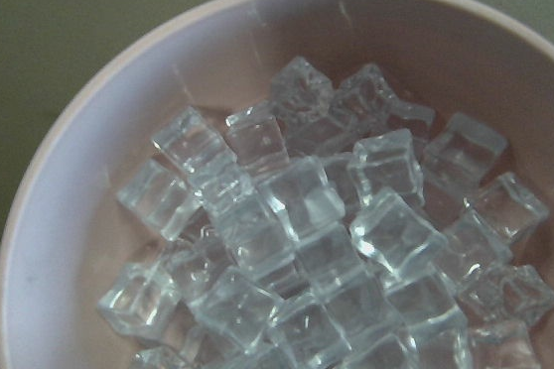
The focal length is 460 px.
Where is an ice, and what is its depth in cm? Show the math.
Position in the image: (504, 358)
Edge pixels: (474, 364), (535, 355)
Apparent size = √((535 − 474)² + (364 − 355)²) = 62 px
Actual size ≈ 2.2 cm
Distance from the camera = focal length × actual size / apparent size = 460 × 2.2 / 62 = 16.3 cm
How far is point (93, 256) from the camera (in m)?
0.18
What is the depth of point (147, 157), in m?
0.18
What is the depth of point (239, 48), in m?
0.15
